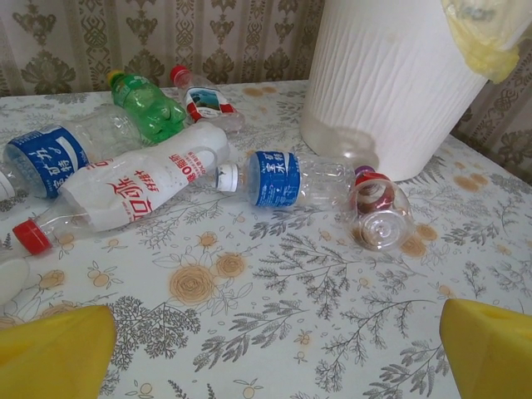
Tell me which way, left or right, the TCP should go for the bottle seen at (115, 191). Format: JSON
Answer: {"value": "left"}
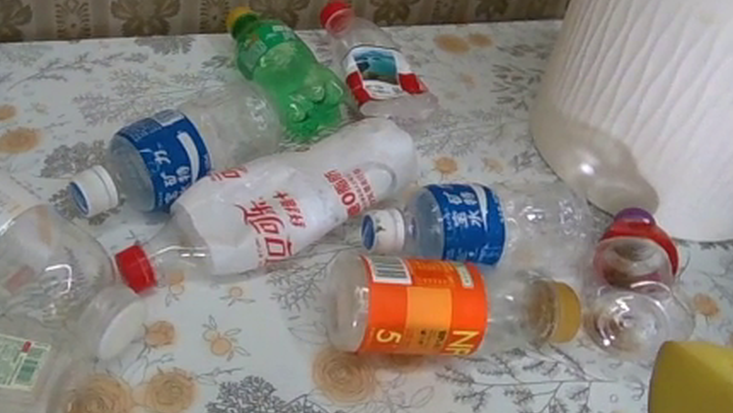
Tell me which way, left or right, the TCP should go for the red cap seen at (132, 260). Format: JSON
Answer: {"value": "left"}
